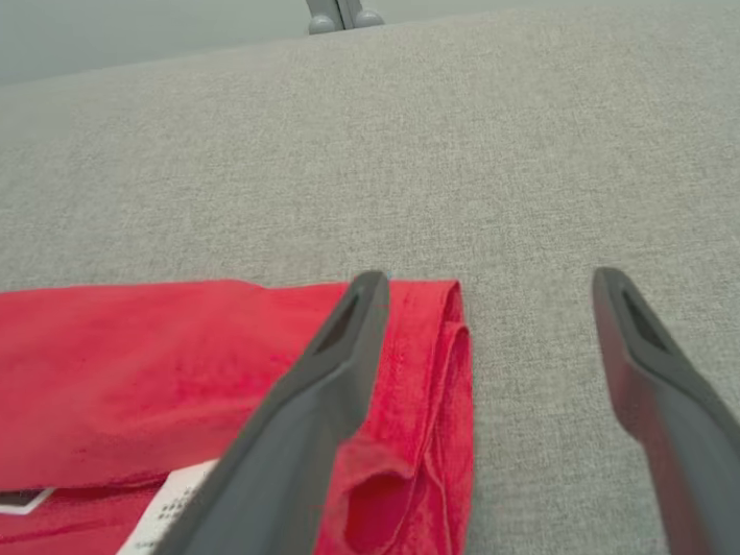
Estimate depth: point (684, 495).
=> That's 0.061 m.
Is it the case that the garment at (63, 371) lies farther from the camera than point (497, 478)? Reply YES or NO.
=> YES
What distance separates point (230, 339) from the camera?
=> 0.198 m.
